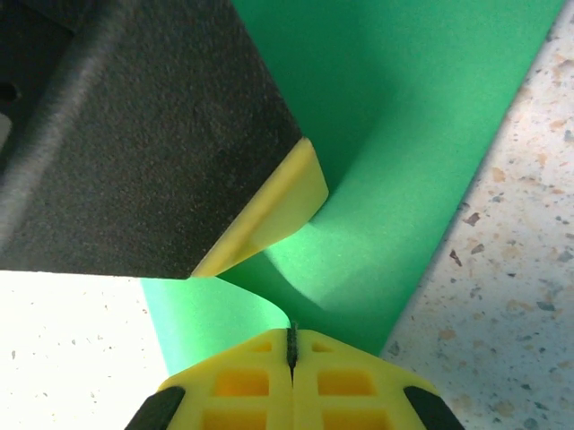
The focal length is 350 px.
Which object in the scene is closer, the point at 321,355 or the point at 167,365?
the point at 321,355

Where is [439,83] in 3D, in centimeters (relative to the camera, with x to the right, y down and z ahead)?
(3.7, -3.3, 8.5)

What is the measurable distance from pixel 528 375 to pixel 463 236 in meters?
0.03

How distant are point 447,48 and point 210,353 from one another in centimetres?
11.0

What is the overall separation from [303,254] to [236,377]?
40 millimetres

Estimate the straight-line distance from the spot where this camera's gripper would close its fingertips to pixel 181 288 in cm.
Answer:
4.6

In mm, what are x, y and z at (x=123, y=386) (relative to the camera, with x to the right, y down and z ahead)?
(-66, 67, 138)

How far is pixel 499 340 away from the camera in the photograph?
8.2 cm

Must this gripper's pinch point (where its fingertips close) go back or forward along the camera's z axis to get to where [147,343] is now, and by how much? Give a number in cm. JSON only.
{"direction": "forward", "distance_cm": 3.9}

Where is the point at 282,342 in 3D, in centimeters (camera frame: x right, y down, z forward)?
(-0.1, 2.9, 8.1)

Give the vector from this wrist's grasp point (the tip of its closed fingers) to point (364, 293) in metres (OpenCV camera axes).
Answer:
(0.019, -0.015, 0.001)

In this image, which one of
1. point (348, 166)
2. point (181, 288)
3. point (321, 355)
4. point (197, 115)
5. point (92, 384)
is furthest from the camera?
point (92, 384)

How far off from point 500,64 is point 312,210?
0.182ft

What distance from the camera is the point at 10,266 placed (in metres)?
0.06

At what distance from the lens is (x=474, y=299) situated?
0.275 feet

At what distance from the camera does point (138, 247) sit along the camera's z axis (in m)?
0.06

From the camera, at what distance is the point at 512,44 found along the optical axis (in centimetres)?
7.9

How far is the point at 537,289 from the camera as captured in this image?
0.08 meters

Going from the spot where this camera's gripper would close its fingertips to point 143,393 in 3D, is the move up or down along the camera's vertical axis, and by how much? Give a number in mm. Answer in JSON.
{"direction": "down", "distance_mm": 33}

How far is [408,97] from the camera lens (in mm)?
88

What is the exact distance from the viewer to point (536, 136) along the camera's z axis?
7.8cm

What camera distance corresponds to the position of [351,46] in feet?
0.31

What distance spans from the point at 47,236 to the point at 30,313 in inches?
5.75

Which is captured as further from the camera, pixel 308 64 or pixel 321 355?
pixel 308 64

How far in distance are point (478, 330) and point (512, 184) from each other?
0.116ft

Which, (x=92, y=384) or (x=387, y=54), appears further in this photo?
(x=92, y=384)

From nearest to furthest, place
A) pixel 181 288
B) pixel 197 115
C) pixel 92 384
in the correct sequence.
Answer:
pixel 197 115, pixel 181 288, pixel 92 384
